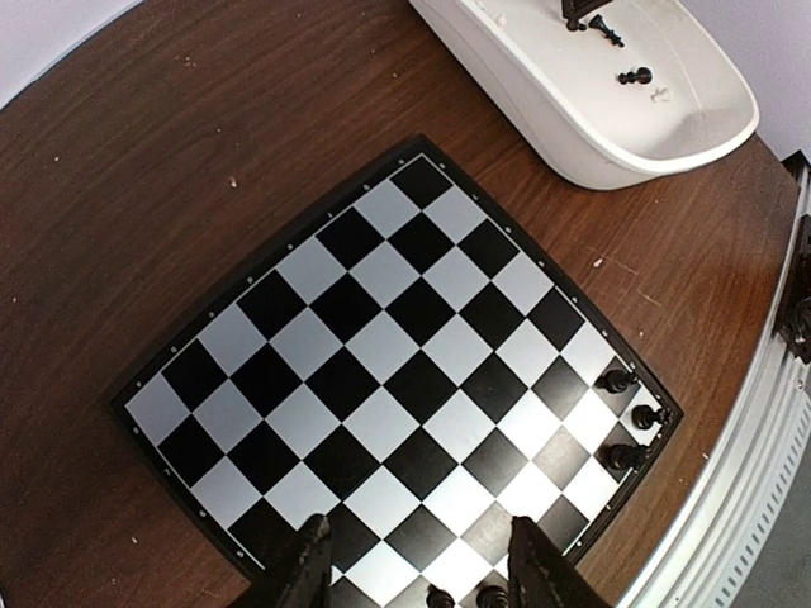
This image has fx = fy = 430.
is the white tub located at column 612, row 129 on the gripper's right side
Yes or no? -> Yes.
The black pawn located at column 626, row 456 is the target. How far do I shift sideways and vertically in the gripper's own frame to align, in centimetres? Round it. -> Right by 13 cm and down by 9 cm.
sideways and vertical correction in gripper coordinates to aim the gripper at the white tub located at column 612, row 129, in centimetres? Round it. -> Right by 17 cm and up by 10 cm.
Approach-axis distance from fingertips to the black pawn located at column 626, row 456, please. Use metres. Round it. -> 0.12 m.
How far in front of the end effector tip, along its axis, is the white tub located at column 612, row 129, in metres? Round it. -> 0.31 m.
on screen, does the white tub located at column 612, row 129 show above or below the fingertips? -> Above.
